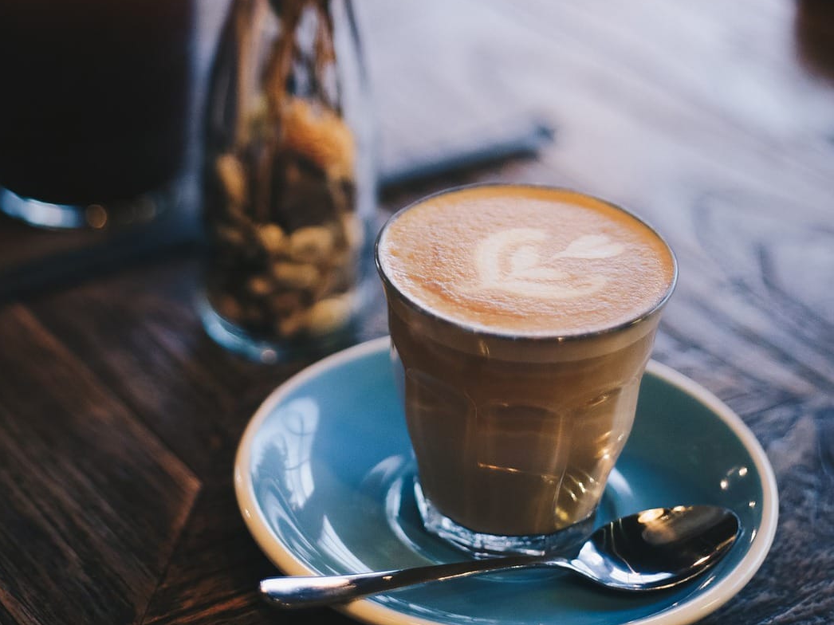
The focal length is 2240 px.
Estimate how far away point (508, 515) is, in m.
0.592
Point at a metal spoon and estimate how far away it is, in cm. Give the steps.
Location: (599, 560)
Endpoints: (263, 594), (737, 534)
Size in pixels = sqrt((737 - 263)^2 + (594 - 534)^2) = 478 px
True size ≈ 12.4 cm
Distance = focal length * true size / size in pixels = 2240 * 12.4 / 478 = 58.1 cm
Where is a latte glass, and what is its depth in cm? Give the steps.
Location: (514, 410)
Endpoints: (497, 551), (543, 190)
Size in pixels = sqrt((543 - 497)^2 + (551 - 190)^2) = 364 px
True size ≈ 9.5 cm
Distance = focal length * true size / size in pixels = 2240 * 9.5 / 364 = 58.5 cm
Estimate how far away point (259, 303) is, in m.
0.694
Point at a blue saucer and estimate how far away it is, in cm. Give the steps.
Location: (376, 524)
Endpoints: (234, 481), (773, 536)
Size in pixels = sqrt((773 - 234)^2 + (536 - 481)^2) = 542 px
True size ≈ 14.6 cm
Distance = focal length * true size / size in pixels = 2240 * 14.6 / 542 = 60.3 cm
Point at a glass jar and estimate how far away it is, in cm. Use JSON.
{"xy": [288, 151], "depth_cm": 68.2}
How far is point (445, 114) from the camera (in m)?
0.856
